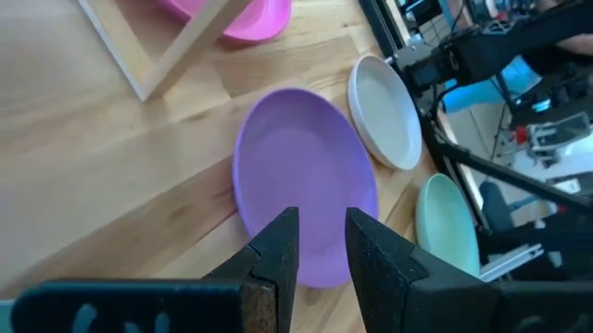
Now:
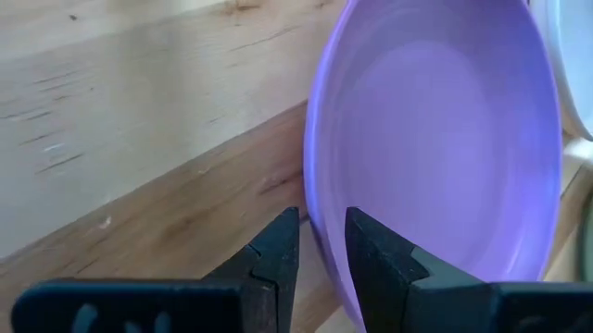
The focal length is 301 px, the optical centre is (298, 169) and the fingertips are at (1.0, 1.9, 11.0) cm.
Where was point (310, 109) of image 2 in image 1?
[232, 158]
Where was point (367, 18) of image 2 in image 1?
[261, 114]
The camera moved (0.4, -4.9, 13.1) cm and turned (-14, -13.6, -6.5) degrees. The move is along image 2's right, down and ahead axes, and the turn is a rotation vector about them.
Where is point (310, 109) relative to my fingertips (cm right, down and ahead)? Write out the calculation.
Same point in image 1: (232, 158)
Lens distortion: small, but the parallax is too slight for a reliable depth
Depth: about 10.6 cm
Right of the camera = (x - centre x) * depth / focal length = (310 - 298) * 10.6 / 301 = 0.4 cm
Down from the camera = (y - centre y) * depth / focal length = (109 - 169) * 10.6 / 301 = -2.1 cm
Offset = (right, down, depth) - fingertips = (0.4, -2.1, 10.6) - (1.0, 1.9, 11.0) = (-0.6, -4.0, -0.4) cm
Would the fingertips close on that exact spot? no
